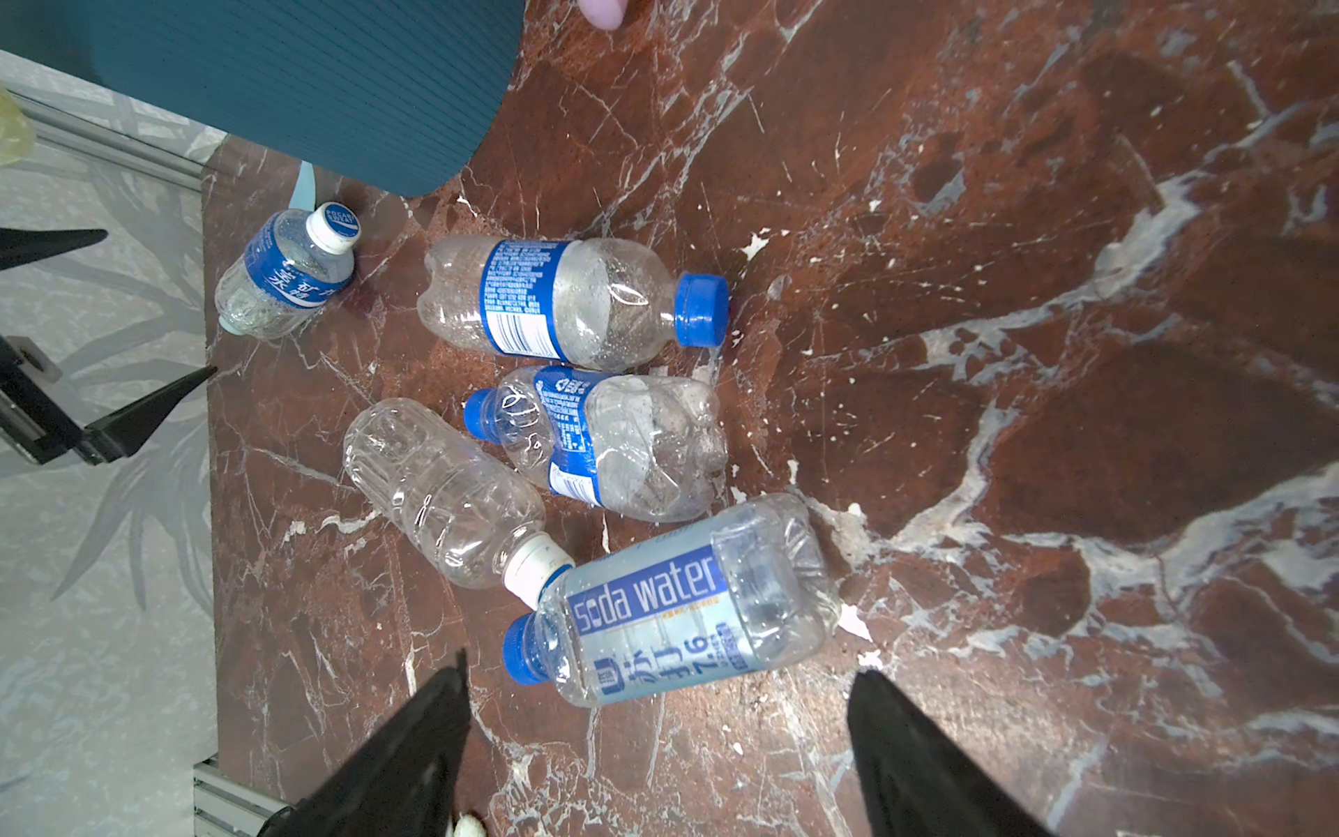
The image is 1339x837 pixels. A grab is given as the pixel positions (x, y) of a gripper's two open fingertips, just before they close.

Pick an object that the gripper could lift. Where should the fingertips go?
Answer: [[622, 522], [675, 702]]

